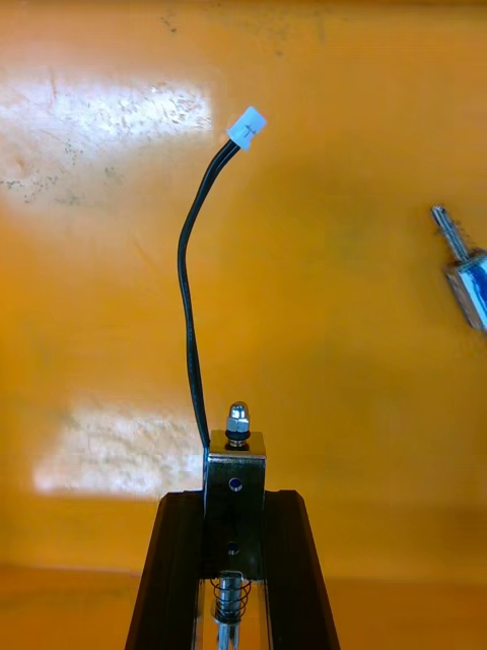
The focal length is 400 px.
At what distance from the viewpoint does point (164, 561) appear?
0.278 feet

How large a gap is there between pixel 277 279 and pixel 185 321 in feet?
0.143

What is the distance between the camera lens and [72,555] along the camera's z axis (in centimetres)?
21.8

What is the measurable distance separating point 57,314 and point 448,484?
0.206 metres

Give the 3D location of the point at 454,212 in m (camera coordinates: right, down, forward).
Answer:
(0.088, -0.041, 0.157)

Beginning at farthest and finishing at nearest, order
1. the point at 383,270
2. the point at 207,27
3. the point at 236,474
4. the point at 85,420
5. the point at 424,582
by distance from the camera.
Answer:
the point at 424,582
the point at 85,420
the point at 383,270
the point at 207,27
the point at 236,474

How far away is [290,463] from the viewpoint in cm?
19.6

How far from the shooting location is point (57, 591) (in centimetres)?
21.3

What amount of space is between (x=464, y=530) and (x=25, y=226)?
0.259m

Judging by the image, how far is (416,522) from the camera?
207 mm

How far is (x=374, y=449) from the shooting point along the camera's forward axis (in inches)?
7.59

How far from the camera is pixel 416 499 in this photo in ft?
0.662

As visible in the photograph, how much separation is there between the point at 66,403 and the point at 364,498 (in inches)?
6.12

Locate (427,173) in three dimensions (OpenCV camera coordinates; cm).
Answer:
(7.5, -5.5, 15.3)

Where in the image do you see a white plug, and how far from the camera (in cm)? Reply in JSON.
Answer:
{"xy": [247, 128], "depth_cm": 14.8}

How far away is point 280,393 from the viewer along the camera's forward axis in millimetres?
184

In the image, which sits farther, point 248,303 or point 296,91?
point 248,303
